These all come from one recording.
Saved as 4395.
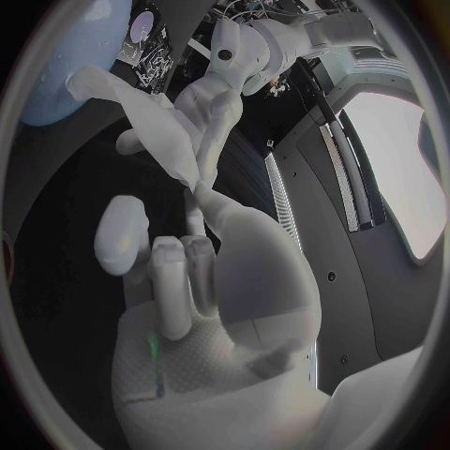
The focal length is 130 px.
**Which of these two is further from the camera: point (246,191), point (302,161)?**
point (302,161)

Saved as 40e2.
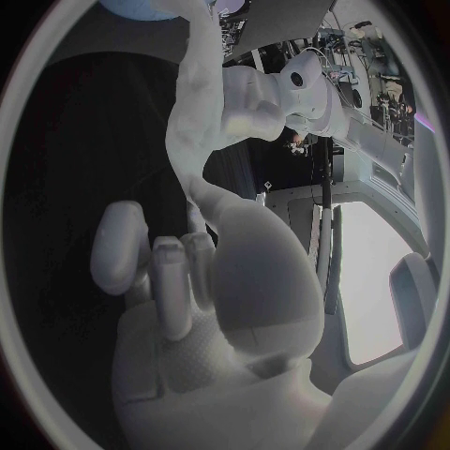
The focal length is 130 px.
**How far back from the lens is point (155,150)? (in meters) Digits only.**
0.62

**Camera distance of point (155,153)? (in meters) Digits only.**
0.61

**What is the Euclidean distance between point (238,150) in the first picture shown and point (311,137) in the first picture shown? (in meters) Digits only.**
1.45

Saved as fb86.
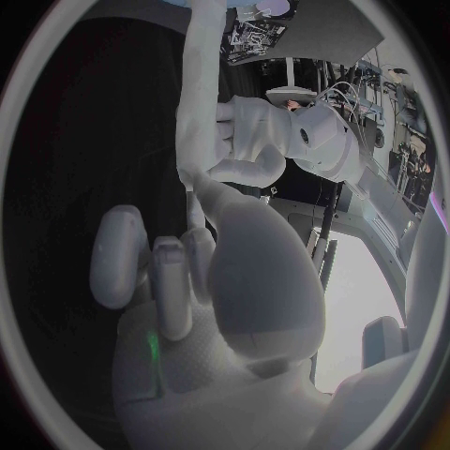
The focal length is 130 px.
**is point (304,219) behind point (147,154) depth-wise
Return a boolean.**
True

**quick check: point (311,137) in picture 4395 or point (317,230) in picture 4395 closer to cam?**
point (317,230) in picture 4395

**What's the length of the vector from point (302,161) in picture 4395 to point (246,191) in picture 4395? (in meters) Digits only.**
1.32

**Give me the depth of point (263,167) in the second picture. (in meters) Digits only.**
2.75

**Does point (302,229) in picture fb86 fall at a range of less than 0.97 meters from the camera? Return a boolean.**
False

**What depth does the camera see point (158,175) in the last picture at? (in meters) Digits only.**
0.60

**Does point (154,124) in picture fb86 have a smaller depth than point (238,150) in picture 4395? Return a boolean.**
True

